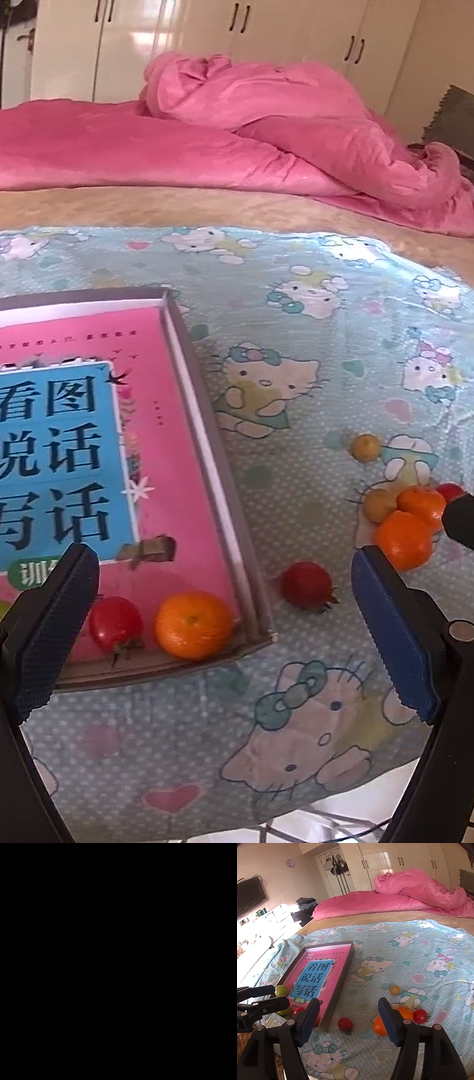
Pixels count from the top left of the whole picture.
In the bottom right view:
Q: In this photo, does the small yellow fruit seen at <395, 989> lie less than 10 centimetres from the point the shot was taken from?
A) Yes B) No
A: B
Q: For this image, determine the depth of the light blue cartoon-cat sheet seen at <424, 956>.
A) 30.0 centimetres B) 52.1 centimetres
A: A
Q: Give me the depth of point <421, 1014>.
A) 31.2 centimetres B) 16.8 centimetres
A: B
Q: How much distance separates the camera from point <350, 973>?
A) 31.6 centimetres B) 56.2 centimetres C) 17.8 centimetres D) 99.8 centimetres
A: A
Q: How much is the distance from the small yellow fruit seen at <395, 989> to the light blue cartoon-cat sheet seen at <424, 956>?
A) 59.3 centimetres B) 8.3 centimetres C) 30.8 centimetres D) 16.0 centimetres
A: D
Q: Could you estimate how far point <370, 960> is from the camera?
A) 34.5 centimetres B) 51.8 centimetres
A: A
